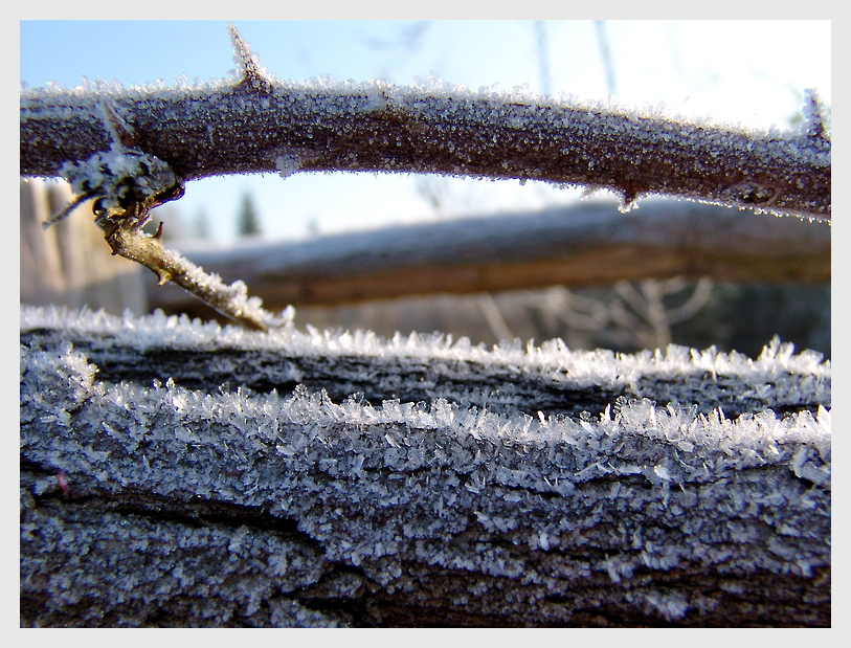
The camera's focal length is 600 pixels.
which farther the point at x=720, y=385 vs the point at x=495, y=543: The point at x=720, y=385.
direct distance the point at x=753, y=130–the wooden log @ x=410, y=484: 6.9 cm.
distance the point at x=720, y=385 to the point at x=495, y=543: 4.9 cm.
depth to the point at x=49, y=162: 8.5 cm.
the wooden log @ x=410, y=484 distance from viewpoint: 7.9 cm.
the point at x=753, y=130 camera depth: 8.6 cm.
